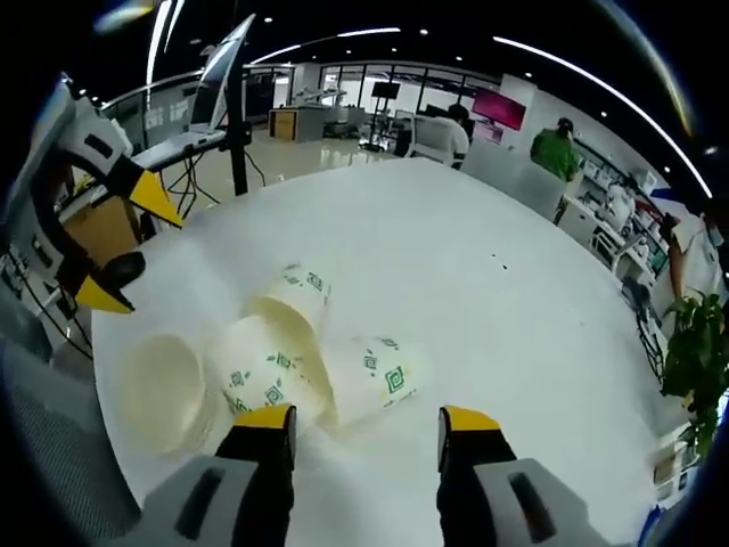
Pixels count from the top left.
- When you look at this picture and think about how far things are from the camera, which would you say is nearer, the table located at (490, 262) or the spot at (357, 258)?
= spot at (357, 258)
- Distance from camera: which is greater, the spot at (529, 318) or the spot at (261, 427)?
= spot at (529, 318)
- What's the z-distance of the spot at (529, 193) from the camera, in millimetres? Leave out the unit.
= 730
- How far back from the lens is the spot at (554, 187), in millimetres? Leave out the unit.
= 660
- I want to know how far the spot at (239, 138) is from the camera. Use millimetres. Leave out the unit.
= 408
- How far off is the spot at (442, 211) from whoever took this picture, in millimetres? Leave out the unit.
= 510
